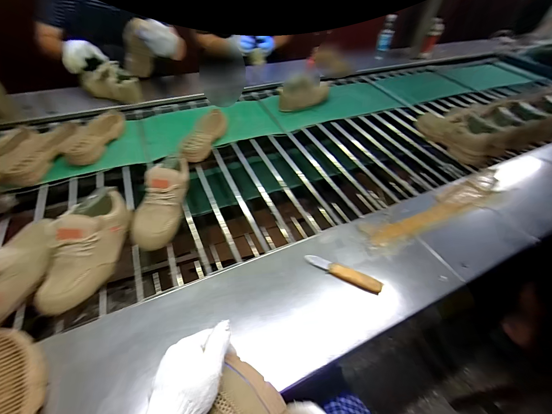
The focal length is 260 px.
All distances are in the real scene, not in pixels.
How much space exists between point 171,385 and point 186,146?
2.218ft

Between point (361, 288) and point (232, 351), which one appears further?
point (361, 288)

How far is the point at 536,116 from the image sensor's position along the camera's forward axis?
85.3 centimetres

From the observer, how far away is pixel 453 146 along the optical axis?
0.869 metres

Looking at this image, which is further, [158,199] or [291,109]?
[291,109]

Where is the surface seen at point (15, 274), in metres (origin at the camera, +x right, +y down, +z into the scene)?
(-0.486, 0.125, 0.477)

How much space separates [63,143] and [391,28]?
1530 millimetres

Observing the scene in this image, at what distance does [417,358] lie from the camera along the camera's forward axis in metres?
1.056

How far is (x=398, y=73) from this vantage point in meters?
1.362

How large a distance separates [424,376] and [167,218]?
1150 millimetres

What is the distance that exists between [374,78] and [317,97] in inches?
18.57

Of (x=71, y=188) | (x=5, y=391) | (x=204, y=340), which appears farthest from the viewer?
(x=71, y=188)

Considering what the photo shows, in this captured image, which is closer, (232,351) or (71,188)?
(232,351)

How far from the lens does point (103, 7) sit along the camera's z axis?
114.8 centimetres

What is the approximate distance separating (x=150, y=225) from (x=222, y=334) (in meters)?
0.322

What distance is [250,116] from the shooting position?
1.000m

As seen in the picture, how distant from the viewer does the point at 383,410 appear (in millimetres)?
972

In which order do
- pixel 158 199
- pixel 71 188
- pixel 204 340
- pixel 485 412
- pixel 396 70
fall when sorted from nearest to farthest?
pixel 204 340
pixel 158 199
pixel 71 188
pixel 485 412
pixel 396 70

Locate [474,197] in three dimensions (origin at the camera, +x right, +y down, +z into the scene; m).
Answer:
(0.527, -0.024, 0.680)

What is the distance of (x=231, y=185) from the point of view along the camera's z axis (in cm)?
76.3

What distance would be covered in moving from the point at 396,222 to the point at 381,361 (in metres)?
0.756

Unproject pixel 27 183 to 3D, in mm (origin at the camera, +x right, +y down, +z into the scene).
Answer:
(-692, -66, 715)

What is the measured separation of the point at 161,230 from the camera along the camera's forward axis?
56.3 centimetres
